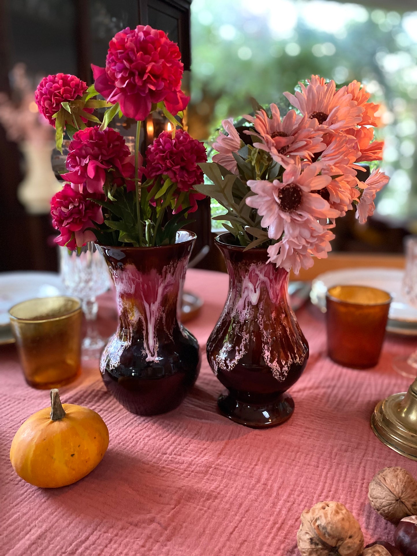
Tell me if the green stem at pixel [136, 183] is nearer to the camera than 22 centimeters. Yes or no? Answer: No
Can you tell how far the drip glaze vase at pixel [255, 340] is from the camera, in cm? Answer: 58.4 centimeters
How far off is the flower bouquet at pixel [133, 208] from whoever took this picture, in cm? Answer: 56.9 centimeters
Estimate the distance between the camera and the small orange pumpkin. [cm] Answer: 52.3 centimeters
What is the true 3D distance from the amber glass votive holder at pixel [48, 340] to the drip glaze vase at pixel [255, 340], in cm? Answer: 24.0 centimeters
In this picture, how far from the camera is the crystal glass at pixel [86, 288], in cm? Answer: 82.4 centimeters
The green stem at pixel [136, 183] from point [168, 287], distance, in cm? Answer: 10.8 centimeters
